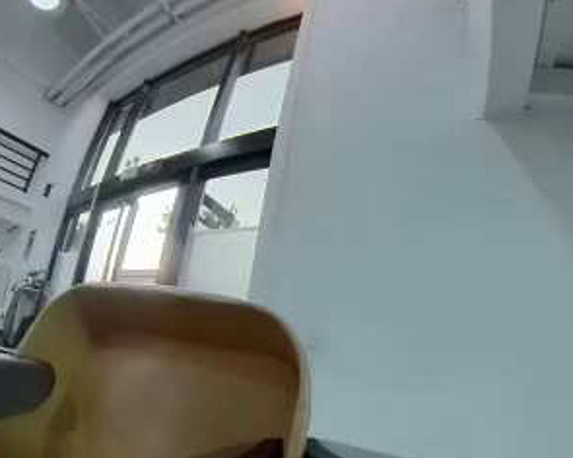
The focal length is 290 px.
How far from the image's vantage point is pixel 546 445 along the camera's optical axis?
0.644m

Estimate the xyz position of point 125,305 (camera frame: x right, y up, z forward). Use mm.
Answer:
(-91, -40, 150)

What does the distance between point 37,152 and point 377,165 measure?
4.586 meters

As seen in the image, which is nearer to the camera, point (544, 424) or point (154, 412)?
point (154, 412)

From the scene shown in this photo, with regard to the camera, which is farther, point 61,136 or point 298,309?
point 61,136

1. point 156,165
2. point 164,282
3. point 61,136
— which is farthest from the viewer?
point 61,136

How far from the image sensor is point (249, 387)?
12.6 centimetres

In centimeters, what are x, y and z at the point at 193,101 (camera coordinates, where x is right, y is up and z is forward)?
(-99.5, 140.1, 314.1)

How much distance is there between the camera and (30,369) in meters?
0.126

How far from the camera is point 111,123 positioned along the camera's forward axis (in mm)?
4132

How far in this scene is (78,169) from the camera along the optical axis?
390.8 cm

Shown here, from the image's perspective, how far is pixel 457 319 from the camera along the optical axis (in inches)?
39.26

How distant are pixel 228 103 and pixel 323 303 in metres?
2.296

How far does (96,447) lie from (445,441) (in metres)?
1.175

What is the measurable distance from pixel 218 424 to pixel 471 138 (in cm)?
157.9

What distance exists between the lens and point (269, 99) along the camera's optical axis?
253.8cm

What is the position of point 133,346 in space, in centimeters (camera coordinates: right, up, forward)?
(-9.1, -6.5, 15.1)

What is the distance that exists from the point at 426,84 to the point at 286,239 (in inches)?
45.82

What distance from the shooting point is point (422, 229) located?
121.2cm

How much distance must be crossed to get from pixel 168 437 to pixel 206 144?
2.642 meters

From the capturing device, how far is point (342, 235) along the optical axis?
136.3cm

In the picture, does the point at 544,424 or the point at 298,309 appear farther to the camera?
the point at 298,309

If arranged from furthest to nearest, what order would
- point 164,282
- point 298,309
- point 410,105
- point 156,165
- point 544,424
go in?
1. point 156,165
2. point 164,282
3. point 410,105
4. point 298,309
5. point 544,424
